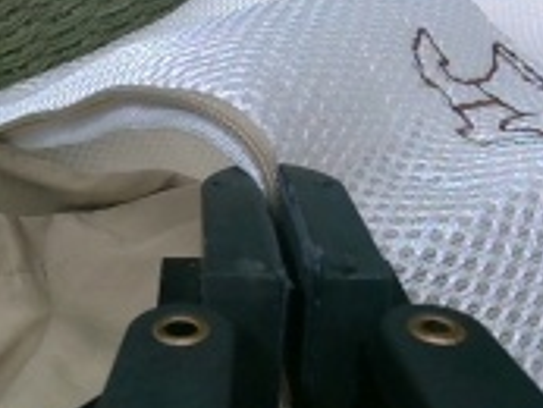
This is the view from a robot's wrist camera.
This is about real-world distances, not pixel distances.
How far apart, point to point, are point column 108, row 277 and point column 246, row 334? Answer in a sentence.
The distance separating point column 108, row 277 and point column 246, row 334 is roughly 16.1 cm.
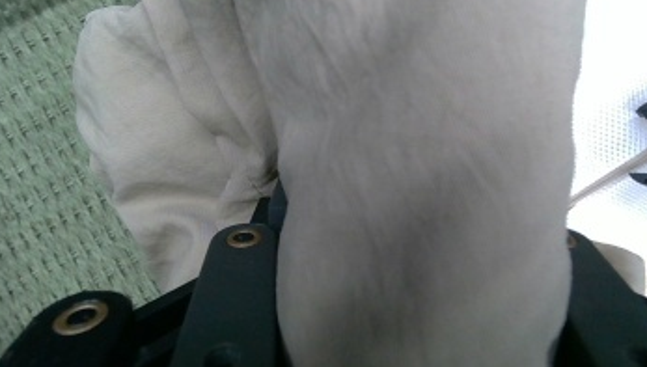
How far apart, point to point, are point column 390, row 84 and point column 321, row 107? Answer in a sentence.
The distance separating point column 390, row 84 and point column 321, row 107 is roughly 1.4 cm.
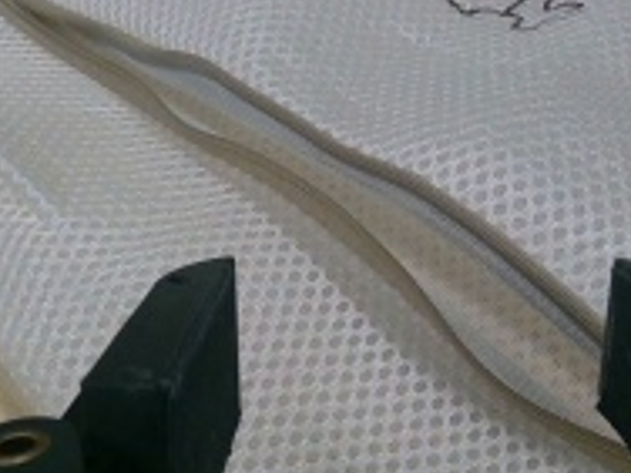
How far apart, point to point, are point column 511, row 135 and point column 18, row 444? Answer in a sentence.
The distance separating point column 511, row 135 and point column 18, row 444 is roughly 12.7 cm.
